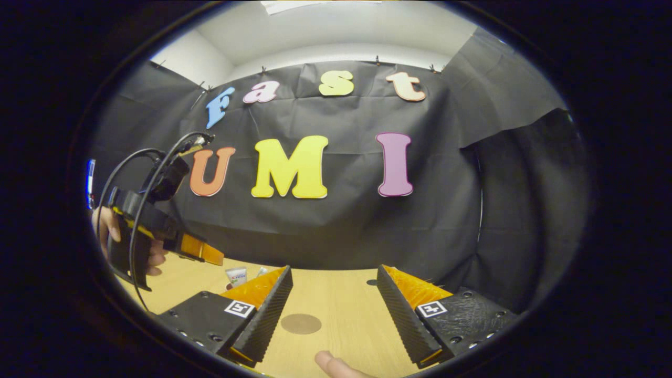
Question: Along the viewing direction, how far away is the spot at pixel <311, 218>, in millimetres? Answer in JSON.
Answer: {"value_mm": 694}

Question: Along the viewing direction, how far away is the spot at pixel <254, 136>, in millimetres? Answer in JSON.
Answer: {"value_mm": 741}

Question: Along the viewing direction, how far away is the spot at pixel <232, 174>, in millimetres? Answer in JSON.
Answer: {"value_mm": 711}

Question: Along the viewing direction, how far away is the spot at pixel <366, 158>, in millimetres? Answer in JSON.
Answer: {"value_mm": 698}

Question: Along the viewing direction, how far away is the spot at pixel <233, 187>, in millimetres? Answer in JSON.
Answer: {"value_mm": 701}

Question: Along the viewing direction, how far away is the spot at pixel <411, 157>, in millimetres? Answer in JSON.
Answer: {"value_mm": 683}

